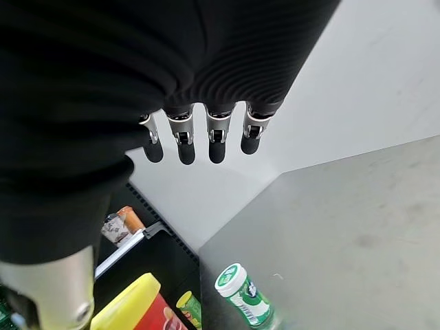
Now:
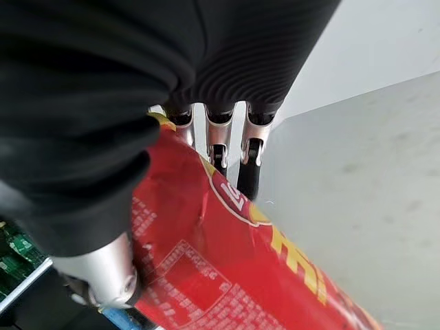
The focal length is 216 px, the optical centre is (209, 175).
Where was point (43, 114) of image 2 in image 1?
on the gripper
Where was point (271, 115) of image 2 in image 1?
on the gripper
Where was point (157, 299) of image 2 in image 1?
out of view
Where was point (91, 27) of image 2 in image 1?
on the gripper
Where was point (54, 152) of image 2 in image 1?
on the gripper
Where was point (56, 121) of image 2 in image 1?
on the gripper
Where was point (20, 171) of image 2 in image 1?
on the gripper
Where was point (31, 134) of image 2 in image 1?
on the gripper
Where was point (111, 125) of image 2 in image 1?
on the gripper
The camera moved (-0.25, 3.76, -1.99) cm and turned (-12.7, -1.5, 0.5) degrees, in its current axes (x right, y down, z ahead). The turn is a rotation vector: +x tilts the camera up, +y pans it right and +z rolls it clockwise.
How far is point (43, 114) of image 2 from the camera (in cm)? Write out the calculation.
Match in image 1: it moves with the camera, so can't triangulate
Depth ≈ 4.8 cm
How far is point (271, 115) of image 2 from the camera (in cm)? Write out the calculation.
Match in image 1: it moves with the camera, so can't triangulate
Depth ≈ 11.3 cm
